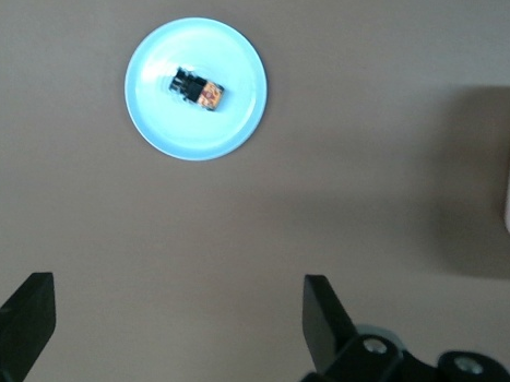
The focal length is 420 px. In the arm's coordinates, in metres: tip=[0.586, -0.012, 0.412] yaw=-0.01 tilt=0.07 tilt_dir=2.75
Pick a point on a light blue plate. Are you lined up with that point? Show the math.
Light blue plate: pixel (203, 46)
Where the gripper would land: (219, 164)
Error right in the image: about -0.019 m
Error up in the image: about 0.159 m
Image right, in the arm's axes = (cos(yaw), sin(yaw)) = (cos(-0.01), sin(-0.01)) = (1.000, -0.010)
Image up, in the arm's axes = (-sin(yaw), cos(yaw)) = (0.010, 1.000)
Move = error right * image right + error up * image up = -0.019 * (1.000, -0.010) + 0.159 * (0.010, 1.000) = (-0.017, 0.159) m
New position = tip + move = (0.586, -0.012) + (-0.017, 0.159) = (0.569, 0.147) m
Length of the move = sqrt((-0.017)^2 + 0.159^2) = 0.160 m
Lined up (within 0.02 m)? 0.160 >= 0.02, so no
